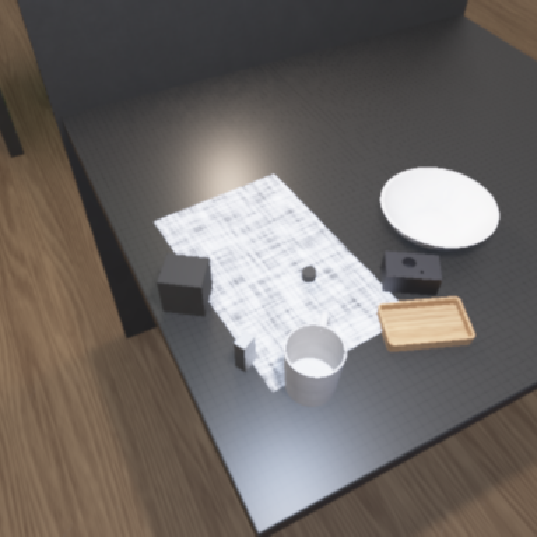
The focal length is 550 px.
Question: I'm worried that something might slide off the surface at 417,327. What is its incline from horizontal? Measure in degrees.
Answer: 0

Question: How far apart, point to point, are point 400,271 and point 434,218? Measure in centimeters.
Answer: 16.3

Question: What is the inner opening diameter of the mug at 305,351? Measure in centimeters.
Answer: 6.8

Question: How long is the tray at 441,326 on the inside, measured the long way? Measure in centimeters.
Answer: 10.8

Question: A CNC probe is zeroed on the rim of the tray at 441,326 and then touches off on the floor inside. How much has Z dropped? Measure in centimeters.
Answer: 1.3

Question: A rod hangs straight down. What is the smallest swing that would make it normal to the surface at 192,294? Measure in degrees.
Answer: 89

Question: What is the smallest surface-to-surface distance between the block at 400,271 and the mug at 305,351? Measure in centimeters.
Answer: 11.6

